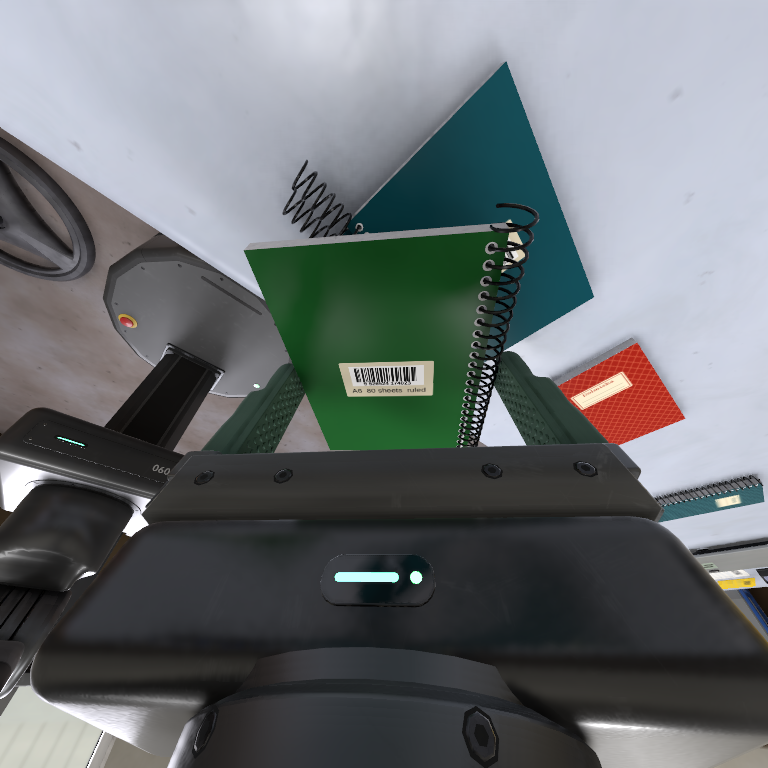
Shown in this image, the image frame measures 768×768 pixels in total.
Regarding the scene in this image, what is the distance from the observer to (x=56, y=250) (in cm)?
93.8

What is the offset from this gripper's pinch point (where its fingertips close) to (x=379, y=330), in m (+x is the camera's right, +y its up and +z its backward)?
(-0.009, 0.019, 0.028)

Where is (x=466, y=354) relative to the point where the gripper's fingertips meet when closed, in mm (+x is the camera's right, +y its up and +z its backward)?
(33, 8, 22)

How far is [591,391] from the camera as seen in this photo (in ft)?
0.904

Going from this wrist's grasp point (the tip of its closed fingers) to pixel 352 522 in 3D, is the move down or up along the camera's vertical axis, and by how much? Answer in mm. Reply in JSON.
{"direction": "down", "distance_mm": 34}

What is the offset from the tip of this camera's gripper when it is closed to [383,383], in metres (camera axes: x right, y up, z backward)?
(-0.007, -0.006, 0.003)

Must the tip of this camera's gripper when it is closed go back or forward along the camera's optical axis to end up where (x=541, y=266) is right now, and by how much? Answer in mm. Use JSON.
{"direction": "forward", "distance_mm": 24}

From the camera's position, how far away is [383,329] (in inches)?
5.30

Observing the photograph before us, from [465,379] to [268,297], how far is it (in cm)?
10.3

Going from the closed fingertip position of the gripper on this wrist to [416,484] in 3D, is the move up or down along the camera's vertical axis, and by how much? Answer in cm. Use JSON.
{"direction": "down", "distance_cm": 2.9}

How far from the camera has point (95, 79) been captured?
143 millimetres

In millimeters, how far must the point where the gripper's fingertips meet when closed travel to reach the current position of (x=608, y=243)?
165

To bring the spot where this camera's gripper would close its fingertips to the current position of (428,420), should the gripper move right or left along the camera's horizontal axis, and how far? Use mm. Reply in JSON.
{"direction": "right", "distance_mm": 21}

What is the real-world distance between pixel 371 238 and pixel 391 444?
5.39 inches

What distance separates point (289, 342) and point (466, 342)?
8.5cm

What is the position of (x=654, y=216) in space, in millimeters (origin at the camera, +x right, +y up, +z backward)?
(165, 102, -178)

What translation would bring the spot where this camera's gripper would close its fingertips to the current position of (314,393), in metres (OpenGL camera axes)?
(-0.047, -0.011, -0.007)

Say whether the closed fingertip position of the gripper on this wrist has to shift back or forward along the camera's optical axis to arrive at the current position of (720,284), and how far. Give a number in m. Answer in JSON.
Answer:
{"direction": "forward", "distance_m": 0.044}

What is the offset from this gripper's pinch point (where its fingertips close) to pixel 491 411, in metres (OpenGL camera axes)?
(0.109, -0.036, -0.152)

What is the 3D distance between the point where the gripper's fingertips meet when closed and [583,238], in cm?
15.2
